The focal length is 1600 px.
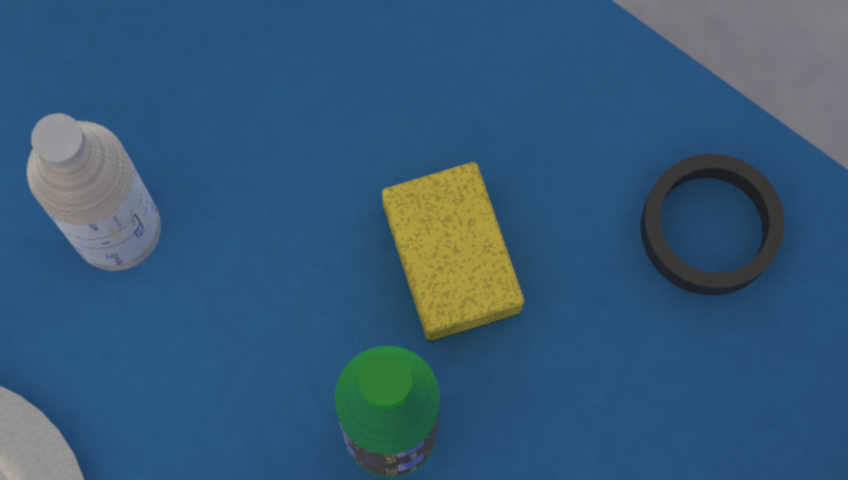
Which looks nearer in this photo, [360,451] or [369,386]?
[369,386]

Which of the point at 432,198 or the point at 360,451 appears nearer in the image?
the point at 360,451

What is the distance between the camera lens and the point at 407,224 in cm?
109.7

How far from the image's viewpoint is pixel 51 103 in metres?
1.16

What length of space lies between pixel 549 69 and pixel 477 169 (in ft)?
0.36

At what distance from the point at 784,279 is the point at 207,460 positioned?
420 mm

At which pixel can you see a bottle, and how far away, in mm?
[92, 192], 982 mm

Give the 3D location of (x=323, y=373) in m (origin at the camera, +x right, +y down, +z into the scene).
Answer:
(-0.069, 0.092, 1.106)

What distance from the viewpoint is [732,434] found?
109.6cm

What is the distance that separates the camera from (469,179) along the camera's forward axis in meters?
1.11

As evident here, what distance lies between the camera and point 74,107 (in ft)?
3.79

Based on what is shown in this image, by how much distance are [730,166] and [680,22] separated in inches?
15.84

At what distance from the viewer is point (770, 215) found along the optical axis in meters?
1.11

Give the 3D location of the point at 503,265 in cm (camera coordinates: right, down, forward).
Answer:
(5.4, 1.7, 109.0)

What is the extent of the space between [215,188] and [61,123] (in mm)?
207

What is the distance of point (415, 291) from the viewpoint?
3.562ft

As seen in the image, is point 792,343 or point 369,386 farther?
point 792,343

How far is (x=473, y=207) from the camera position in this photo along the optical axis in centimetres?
110.0
